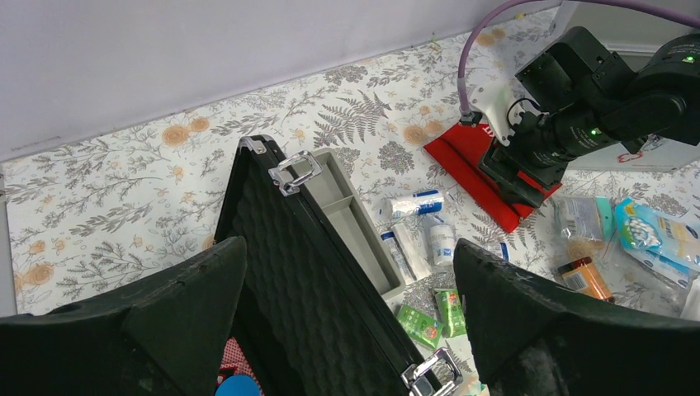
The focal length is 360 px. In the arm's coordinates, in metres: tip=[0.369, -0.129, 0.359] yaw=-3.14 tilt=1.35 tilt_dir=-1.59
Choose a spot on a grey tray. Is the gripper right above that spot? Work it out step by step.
Grey tray: at (331, 189)
Going straight down, the gripper lands at: (330, 315)
Error right in the image ≈ 0.001 m
Error up in the image ≈ 0.212 m
Image right, in the arm's axes = (cos(yaw), sin(yaw)) = (cos(-3.14), sin(-3.14)) = (-1.000, -0.002)
Image up, in the arm's axes = (-sin(yaw), cos(yaw)) = (0.002, -1.000)
Move = error right × image right + error up × image up = 0.001 × (-1.000, -0.002) + 0.212 × (0.002, -1.000) = (-0.001, -0.212) m
Target = tip + move = (0.369, -0.129) + (-0.001, -0.212) = (0.368, -0.341) m
Length of the move = √((-0.001)² + (-0.212)²) = 0.212 m
Lined up (within 0.02 m)? 0.212 ≥ 0.02, so no
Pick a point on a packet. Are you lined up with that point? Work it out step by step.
Packet: at (446, 294)
Going straight down, the gripper lands at: (330, 315)
Error right in the image ≈ 0.157 m
Error up in the image ≈ 0.054 m
Image right, in the arm's axes = (cos(yaw), sin(yaw)) = (cos(-3.14), sin(-3.14)) = (-1.000, -0.002)
Image up, in the arm's axes = (-sin(yaw), cos(yaw)) = (0.002, -1.000)
Move = error right × image right + error up × image up = 0.157 × (-1.000, -0.002) + 0.054 × (0.002, -1.000) = (-0.157, -0.054) m
Target = tip + move = (0.369, -0.129) + (-0.157, -0.054) = (0.212, -0.183) m
Length of the move = √((-0.157)² + (-0.054)²) = 0.166 m
Lined up (within 0.02 m)? 0.166 ≥ 0.02, so no
